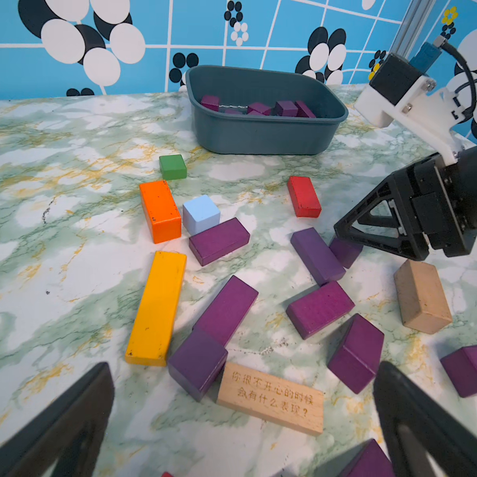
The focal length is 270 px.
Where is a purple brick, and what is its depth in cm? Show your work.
Pixel: (221, 319)
Endpoints: (212, 301), (241, 321)
Size in pixels = sqrt((241 - 212)**2 + (321 - 301)**2) = 35 px
True size ~ 2.9 cm
Depth = focal length * true size / size in pixels = 270 * 2.9 / 35 = 22.4 cm
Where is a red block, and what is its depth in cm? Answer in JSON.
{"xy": [303, 196], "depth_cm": 34.6}
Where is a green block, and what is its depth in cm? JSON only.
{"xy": [171, 163], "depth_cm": 34.8}
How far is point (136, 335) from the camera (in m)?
0.203
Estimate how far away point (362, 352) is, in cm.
21.6
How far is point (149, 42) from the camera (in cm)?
45.7
